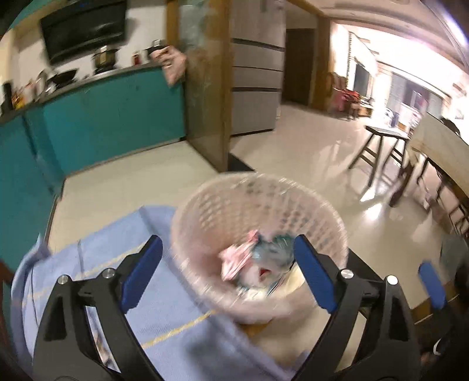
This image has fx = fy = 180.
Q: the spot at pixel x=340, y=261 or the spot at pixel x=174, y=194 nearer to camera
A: spot at pixel x=340, y=261
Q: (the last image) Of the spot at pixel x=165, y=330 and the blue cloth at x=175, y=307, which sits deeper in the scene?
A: blue cloth at x=175, y=307
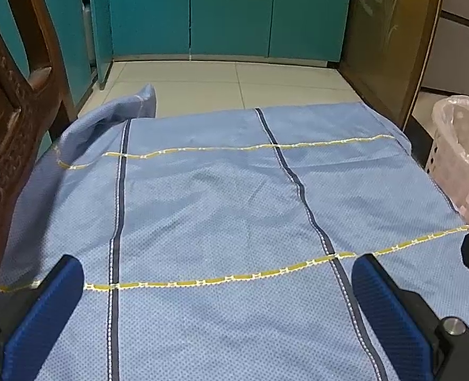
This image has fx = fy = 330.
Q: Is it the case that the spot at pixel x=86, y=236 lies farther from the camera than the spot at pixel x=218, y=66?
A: no
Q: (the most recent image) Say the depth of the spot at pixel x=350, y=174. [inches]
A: 12.5
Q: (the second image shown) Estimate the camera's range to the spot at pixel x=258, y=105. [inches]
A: 51.8
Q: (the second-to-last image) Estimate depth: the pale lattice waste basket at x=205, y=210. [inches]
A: 12.8
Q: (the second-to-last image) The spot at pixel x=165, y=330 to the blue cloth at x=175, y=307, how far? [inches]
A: 1.5
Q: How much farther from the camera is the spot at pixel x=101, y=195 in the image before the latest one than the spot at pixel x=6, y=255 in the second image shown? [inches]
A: 31.8
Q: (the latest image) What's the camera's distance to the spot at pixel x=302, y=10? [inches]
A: 57.9
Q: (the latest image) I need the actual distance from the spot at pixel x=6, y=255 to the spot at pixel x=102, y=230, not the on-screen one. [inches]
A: 3.4
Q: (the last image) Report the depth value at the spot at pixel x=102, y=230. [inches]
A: 9.8
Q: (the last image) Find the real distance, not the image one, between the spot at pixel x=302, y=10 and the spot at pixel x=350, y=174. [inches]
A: 58.3
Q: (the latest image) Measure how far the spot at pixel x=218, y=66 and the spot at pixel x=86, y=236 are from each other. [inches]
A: 59.7
